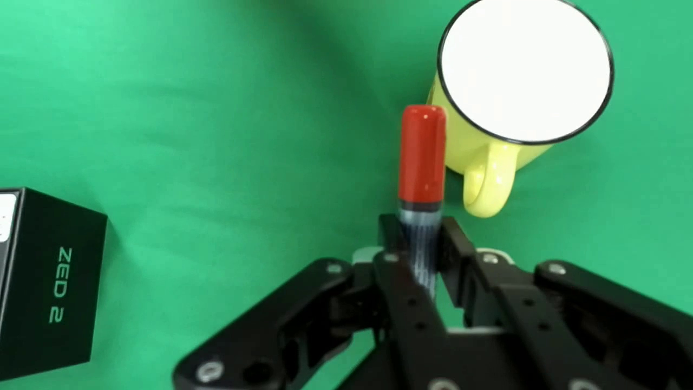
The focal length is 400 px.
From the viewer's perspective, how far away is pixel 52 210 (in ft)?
0.784

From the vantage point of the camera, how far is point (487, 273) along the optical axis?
119 mm

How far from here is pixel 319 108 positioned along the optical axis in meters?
0.311

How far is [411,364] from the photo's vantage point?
7.5 cm

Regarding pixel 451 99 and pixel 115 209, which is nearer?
pixel 451 99

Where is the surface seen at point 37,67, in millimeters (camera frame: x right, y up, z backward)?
(-251, 104, -321)

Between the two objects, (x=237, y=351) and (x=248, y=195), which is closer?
(x=237, y=351)

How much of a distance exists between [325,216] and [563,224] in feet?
0.565

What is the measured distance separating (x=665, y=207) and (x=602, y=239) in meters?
0.054

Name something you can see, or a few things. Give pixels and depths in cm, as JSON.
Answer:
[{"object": "mug", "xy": [462, 142], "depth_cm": 23.4}, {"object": "red marker", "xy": [422, 154], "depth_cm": 15.5}]

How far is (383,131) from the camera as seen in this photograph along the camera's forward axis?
1.001 ft

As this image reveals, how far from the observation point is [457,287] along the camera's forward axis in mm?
141

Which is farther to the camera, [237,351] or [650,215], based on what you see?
[650,215]

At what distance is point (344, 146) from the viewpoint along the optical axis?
0.303m

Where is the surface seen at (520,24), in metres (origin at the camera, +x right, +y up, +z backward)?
(0.095, 0.095, -0.219)

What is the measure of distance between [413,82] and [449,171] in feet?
0.256

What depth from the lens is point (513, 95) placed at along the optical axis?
0.213 meters

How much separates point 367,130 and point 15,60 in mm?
291
